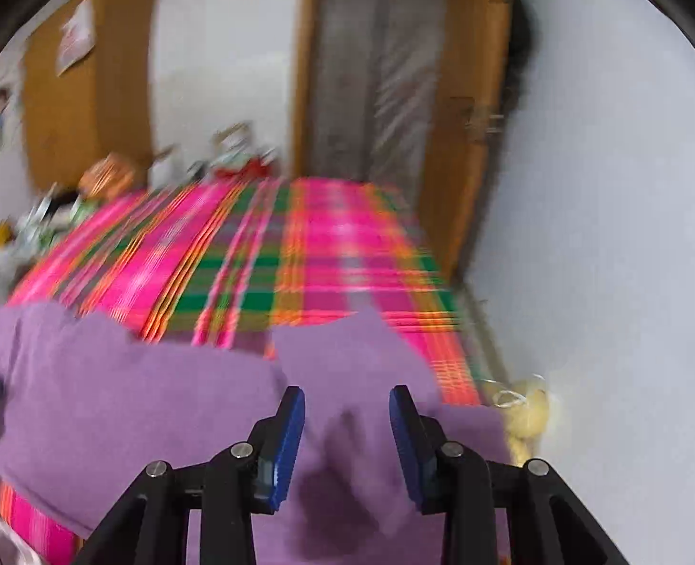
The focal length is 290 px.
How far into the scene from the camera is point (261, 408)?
18.9cm

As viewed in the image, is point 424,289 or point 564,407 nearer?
point 424,289

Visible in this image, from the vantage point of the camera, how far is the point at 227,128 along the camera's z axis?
1.447m

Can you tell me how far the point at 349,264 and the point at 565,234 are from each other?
2.500ft

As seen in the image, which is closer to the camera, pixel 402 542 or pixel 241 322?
pixel 402 542

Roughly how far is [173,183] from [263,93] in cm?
78.9

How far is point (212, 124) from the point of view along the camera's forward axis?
1.469m

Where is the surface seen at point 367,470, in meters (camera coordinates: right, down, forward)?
(0.013, 0.121, 0.162)

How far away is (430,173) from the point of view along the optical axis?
5.220 feet

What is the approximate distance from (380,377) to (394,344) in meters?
0.040

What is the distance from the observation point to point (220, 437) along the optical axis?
0.167m

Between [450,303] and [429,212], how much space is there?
1.309 meters

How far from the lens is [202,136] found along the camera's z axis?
4.942ft

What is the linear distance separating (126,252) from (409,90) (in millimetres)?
1858

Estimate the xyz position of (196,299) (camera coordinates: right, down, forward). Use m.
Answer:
(-0.166, 0.015, 0.293)

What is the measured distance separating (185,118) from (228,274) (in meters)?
1.740

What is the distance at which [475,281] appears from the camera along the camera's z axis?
4.380 feet

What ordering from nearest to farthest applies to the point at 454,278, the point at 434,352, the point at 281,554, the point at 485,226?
1. the point at 281,554
2. the point at 434,352
3. the point at 485,226
4. the point at 454,278

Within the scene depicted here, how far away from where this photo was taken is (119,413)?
0.528ft

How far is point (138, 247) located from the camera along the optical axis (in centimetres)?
38.7

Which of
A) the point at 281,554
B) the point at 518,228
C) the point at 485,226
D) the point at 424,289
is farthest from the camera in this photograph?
the point at 485,226

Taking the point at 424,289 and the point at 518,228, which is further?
the point at 518,228

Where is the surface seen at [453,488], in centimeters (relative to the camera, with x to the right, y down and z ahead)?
(2.8, 5.2, 5.8)
